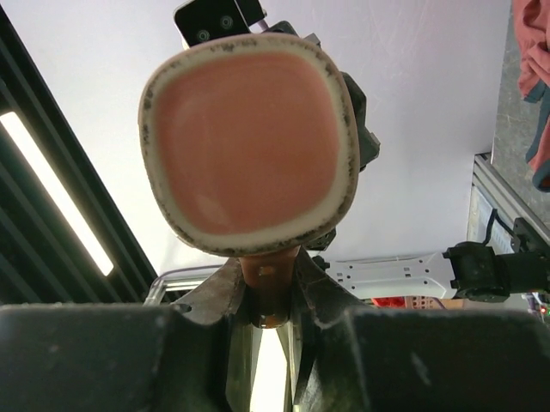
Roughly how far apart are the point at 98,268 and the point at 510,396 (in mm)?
2596

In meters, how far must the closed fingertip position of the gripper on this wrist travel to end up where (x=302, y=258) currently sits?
0.040

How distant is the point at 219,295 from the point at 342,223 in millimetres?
831

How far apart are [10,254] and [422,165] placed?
2.049 m

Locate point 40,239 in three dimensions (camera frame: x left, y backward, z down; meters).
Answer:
(1.351, -1.917, 0.185)

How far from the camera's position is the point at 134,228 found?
0.972 metres

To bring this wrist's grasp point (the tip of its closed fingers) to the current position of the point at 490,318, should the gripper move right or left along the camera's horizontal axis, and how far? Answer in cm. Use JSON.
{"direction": "right", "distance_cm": 2.4}

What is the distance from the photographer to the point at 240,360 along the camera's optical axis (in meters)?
0.067

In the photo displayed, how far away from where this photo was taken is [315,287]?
89 millimetres

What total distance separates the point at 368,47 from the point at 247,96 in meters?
0.672

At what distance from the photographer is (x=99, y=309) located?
0.034m

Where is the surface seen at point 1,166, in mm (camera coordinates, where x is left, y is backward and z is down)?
(1439, -1746, -212)

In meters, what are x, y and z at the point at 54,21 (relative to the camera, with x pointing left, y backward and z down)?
(0.448, -0.675, -0.377)

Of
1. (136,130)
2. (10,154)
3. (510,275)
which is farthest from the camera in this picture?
(10,154)

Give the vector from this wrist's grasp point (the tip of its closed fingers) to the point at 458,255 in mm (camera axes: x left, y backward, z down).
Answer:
(-290, -374, 59)

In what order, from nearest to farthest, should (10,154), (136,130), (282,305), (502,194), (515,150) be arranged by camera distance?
(282,305)
(515,150)
(502,194)
(136,130)
(10,154)

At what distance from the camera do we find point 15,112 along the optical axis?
1838 mm

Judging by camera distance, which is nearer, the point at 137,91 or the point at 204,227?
the point at 204,227

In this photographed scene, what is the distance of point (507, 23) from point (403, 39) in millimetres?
177

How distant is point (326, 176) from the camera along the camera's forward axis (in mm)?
70

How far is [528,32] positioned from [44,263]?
231.8 centimetres

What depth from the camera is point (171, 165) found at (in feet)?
0.233

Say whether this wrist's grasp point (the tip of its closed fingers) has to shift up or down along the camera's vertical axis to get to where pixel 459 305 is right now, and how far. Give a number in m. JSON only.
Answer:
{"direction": "down", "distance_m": 0.144}

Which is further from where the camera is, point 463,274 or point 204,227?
point 463,274

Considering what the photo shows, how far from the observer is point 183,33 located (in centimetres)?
21.8

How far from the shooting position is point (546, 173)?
44.6 centimetres
